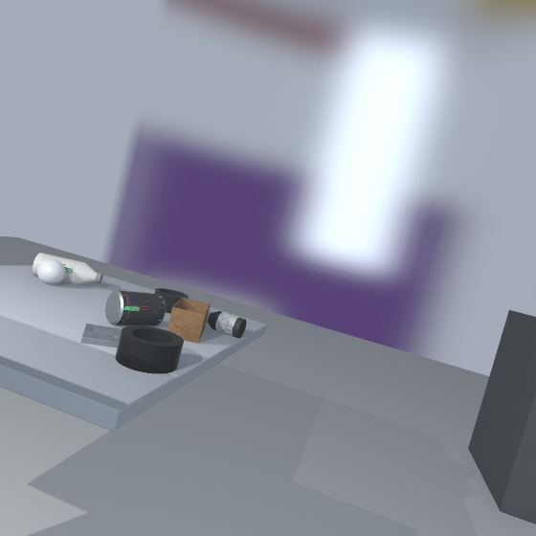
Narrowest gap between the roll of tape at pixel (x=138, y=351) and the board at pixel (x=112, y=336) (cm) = 0.7 cm
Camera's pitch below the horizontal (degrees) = 4°
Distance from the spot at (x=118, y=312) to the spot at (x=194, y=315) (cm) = 15.8 cm
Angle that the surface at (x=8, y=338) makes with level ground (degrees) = 0°
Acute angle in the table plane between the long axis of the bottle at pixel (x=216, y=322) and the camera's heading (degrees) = 72°
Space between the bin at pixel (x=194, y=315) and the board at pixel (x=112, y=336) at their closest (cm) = 8.7 cm
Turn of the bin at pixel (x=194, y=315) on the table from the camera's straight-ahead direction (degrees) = 4°
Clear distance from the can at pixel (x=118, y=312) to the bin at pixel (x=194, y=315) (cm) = 1.8 cm
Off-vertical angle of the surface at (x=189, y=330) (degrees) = 0°
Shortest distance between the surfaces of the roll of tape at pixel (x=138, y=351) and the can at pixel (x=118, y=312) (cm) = 12.3 cm
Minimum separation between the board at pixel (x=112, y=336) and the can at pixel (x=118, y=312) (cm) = 3.3 cm
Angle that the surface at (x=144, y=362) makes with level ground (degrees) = 90°
